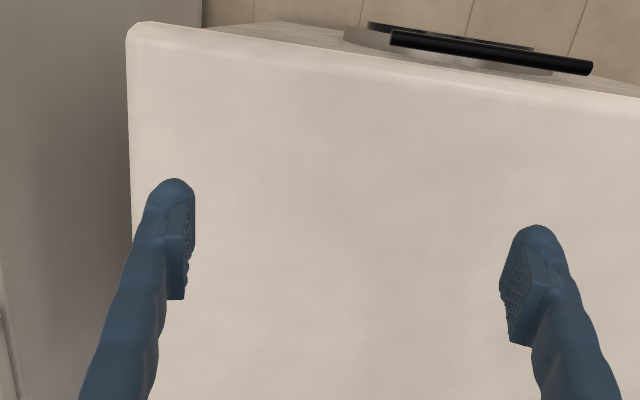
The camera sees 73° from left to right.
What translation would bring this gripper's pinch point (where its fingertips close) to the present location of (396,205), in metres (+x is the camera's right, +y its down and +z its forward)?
(0.068, -0.009, 0.278)

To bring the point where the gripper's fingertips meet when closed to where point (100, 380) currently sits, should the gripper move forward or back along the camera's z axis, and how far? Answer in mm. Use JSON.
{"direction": "back", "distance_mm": 92}

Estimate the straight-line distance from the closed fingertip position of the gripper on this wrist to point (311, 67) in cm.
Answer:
26.8

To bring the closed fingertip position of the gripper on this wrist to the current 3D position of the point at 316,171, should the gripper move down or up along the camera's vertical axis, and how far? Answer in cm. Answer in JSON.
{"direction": "up", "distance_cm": 4.4}

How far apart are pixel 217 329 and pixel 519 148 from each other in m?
0.40

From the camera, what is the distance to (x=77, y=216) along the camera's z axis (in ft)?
2.43

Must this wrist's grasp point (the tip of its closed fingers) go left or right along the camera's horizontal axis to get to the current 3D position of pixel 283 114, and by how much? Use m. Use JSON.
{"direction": "left", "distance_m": 0.048}

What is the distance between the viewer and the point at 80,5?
657 millimetres

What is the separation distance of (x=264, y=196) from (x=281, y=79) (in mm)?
123

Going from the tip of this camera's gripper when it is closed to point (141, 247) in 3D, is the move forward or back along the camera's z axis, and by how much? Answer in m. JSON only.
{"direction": "back", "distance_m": 0.045}

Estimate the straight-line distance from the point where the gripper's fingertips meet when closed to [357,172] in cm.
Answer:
27.0

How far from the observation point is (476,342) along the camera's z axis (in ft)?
1.70

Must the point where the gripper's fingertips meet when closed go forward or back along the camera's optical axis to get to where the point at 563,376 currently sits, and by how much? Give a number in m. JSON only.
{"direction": "back", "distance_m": 0.071}

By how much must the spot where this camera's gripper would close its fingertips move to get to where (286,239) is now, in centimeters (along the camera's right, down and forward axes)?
(-5.0, 2.9, 30.1)

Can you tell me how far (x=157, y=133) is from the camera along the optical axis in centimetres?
43.6

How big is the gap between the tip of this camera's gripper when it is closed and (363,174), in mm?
271

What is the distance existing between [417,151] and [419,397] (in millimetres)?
334

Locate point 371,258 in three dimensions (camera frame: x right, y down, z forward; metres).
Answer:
(0.058, 0.065, 0.481)

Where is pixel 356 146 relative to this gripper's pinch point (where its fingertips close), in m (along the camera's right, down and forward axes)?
(0.024, -0.068, 0.255)

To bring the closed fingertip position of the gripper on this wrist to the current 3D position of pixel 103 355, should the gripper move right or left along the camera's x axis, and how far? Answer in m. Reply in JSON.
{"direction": "left", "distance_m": 0.058}
